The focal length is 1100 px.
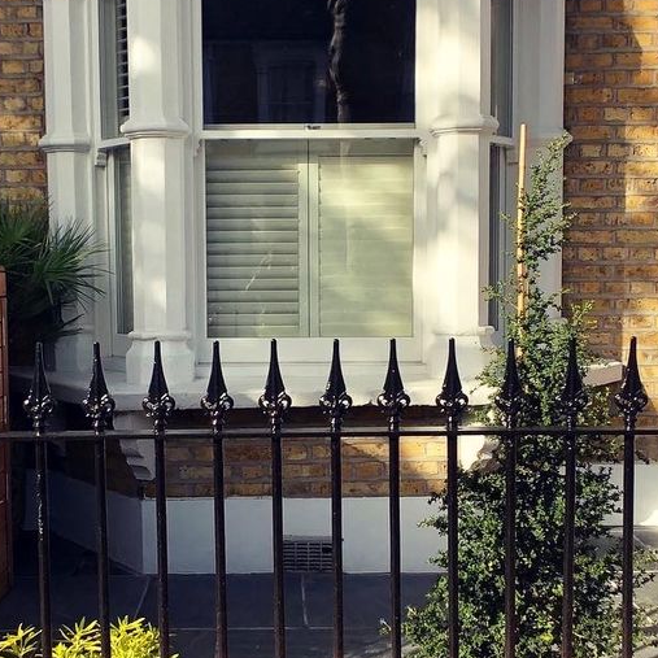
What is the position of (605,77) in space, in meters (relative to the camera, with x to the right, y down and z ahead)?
(1.54, -1.40, 6.27)

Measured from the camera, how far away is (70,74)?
5.99m

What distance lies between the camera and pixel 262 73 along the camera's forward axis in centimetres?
563

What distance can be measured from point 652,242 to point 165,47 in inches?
114

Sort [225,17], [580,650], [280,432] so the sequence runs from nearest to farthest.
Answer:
[280,432]
[580,650]
[225,17]

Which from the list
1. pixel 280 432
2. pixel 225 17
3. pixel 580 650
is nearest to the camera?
pixel 280 432

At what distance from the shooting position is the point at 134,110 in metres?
5.49

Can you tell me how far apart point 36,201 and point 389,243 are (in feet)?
6.62

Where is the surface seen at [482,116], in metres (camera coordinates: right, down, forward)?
(0.75, -1.05, 5.52)

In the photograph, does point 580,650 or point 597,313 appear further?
point 597,313

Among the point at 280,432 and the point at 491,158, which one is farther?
the point at 491,158

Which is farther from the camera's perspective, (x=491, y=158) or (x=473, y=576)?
(x=491, y=158)

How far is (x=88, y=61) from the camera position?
601 centimetres

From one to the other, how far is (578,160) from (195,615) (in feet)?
10.9

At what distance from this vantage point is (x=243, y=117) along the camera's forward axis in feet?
18.5

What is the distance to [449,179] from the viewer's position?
5.53 m

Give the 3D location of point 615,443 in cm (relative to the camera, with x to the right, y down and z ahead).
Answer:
(156, 63, 606)

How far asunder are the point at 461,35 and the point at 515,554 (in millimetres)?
3212

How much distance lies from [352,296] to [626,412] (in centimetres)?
330

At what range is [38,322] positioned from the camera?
5.72 meters

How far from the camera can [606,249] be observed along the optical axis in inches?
248

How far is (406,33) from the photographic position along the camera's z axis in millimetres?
5648

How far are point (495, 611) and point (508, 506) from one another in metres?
0.63
